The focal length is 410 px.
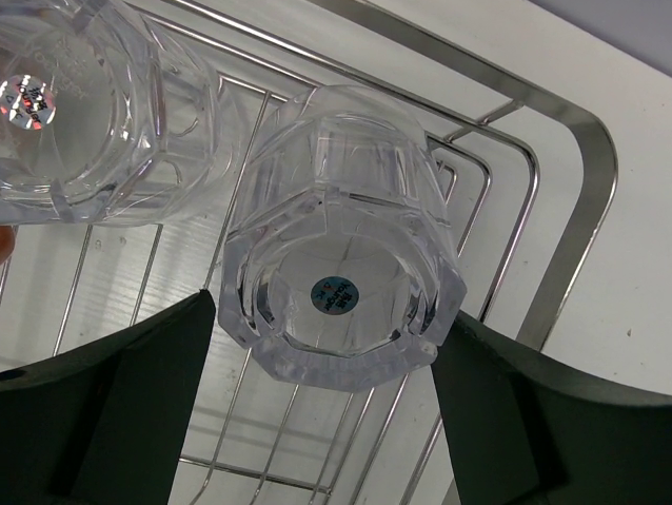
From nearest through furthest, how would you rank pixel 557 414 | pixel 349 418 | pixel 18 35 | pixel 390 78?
pixel 557 414, pixel 18 35, pixel 390 78, pixel 349 418

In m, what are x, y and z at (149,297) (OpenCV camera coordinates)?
(-0.104, 0.025, 0.228)

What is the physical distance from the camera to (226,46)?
0.656 feet

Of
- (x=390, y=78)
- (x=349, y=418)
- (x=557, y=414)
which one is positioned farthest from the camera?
(x=349, y=418)

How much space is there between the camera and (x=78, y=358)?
0.09 meters

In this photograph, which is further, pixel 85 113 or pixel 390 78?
pixel 390 78

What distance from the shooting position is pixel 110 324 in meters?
0.23

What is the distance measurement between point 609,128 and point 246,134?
206 mm

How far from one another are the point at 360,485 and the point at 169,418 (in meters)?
0.20

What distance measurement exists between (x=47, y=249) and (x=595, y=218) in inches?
9.87

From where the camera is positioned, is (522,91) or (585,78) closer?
(522,91)

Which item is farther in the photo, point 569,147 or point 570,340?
point 570,340

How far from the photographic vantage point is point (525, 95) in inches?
4.59

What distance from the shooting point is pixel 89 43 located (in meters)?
0.10

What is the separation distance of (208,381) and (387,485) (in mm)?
138

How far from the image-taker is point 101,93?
10.4cm

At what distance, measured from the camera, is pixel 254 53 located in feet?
0.68

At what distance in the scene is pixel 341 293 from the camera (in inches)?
4.44

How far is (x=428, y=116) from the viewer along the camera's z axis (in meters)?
0.22

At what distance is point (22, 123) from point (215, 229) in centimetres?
12.3

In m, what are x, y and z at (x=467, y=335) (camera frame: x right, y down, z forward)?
(0.033, 0.021, 0.105)

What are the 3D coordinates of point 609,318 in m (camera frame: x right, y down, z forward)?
(0.176, 0.043, 0.263)

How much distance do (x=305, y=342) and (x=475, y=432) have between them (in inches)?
1.91
